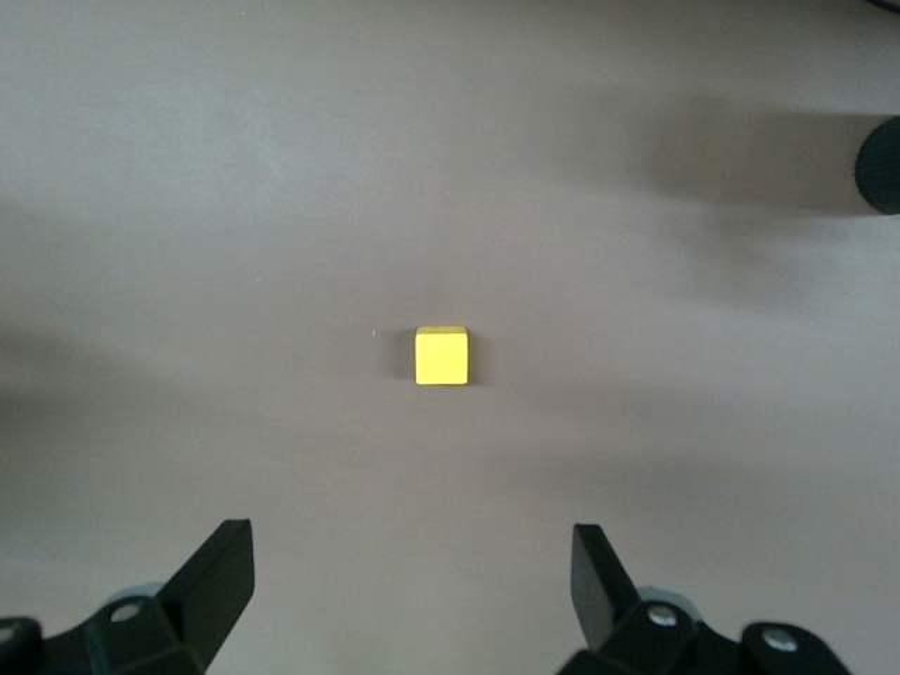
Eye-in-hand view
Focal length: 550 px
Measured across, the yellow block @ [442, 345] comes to five centimetres.
